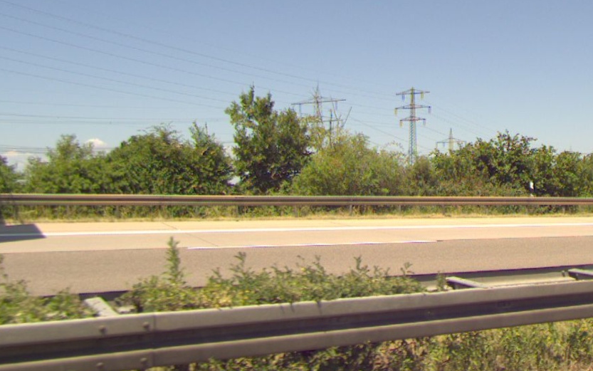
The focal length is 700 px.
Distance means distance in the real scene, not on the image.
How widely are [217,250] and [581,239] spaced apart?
867cm

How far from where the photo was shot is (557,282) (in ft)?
16.6

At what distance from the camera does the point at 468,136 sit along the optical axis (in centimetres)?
3304

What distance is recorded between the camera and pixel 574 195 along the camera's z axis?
93.1 ft

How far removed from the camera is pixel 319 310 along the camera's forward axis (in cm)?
440

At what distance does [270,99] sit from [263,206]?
446 cm

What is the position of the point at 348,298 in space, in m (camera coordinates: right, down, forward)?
(0.34, 0.69, 4.46)

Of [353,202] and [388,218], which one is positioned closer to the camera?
[388,218]

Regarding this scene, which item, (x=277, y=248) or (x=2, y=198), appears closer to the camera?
(x=277, y=248)

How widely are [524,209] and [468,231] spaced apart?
1002 cm

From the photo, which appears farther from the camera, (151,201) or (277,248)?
(151,201)

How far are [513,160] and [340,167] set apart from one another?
385 inches

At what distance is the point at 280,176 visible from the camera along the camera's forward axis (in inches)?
1087

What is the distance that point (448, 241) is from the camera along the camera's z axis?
15.3 meters

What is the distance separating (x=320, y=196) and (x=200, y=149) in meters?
4.78

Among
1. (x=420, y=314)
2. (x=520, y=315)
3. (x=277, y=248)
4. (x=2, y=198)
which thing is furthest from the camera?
(x=2, y=198)

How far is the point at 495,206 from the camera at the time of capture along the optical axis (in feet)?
96.2

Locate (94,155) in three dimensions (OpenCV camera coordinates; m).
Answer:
(-6.49, -0.97, 24.61)

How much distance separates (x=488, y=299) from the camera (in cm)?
496

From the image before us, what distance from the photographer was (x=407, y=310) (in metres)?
4.68

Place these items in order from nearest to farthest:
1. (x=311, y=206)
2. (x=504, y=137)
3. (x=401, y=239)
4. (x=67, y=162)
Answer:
(x=401, y=239) → (x=67, y=162) → (x=311, y=206) → (x=504, y=137)

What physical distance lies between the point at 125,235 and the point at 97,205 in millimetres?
8493

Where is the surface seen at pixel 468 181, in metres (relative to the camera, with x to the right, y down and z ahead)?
(7.64, -0.14, 30.40)
